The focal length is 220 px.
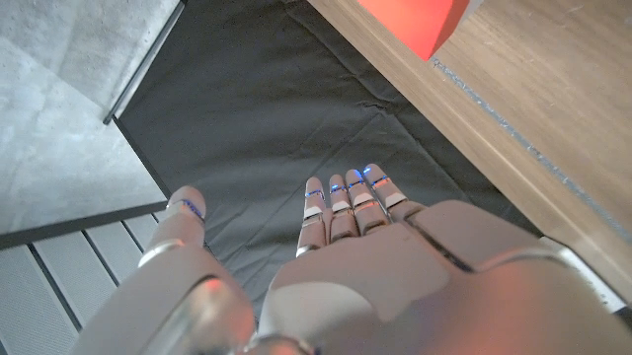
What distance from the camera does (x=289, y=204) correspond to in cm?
72.7

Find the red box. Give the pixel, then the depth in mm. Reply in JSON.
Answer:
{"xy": [420, 21], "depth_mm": 127}

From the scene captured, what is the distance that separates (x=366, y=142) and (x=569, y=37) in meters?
0.479

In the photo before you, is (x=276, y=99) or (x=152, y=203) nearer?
(x=276, y=99)

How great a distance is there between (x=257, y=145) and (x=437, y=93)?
21.31 inches

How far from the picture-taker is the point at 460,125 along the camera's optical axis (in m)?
0.429

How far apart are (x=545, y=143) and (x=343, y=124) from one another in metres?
0.445

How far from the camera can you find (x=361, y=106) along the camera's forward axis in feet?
2.064

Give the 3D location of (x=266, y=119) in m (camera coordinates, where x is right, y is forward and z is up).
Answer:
(-0.149, 0.730, 0.194)

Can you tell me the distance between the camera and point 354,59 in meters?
0.623

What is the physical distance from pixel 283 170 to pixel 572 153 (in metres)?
0.613

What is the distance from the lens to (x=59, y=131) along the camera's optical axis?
3.236ft

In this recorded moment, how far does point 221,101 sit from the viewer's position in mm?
781

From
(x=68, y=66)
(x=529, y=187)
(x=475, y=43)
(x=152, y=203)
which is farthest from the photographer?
(x=152, y=203)

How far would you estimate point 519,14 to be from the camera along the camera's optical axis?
171 millimetres

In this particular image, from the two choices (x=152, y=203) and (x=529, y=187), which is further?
(x=152, y=203)

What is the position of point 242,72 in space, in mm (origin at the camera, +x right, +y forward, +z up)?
(-232, 744, 345)

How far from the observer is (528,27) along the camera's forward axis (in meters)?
0.174
